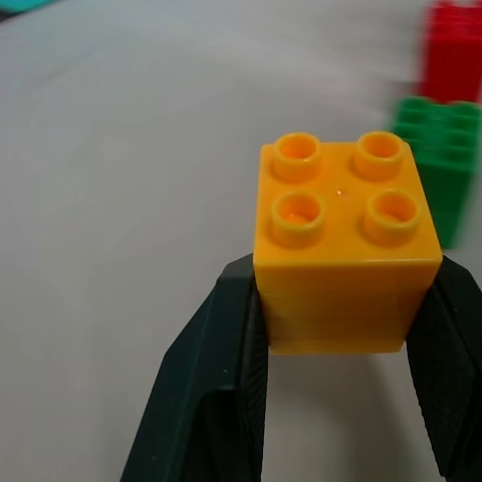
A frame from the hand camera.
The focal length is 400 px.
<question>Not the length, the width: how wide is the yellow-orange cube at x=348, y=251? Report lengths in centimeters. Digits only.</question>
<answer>3.3</answer>
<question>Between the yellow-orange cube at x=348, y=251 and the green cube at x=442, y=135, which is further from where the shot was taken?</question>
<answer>green cube</answer>
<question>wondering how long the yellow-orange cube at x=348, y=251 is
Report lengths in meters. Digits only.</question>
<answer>0.046</answer>
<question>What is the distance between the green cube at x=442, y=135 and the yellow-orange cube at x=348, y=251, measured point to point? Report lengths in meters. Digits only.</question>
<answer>0.074</answer>
